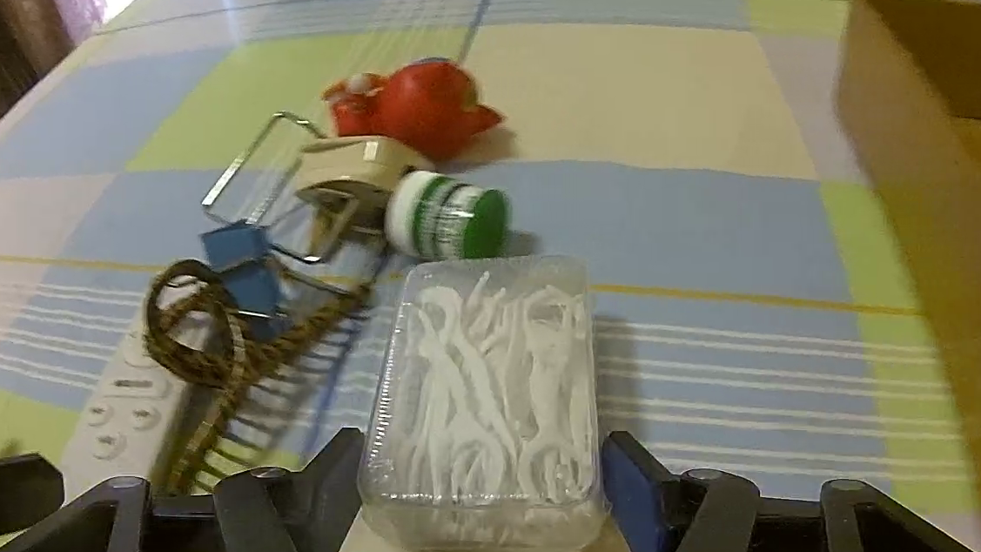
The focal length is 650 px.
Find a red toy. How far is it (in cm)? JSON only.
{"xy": [426, 104], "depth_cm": 25.6}
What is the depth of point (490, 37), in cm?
36.8
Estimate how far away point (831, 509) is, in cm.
7.8
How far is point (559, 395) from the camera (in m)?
0.137
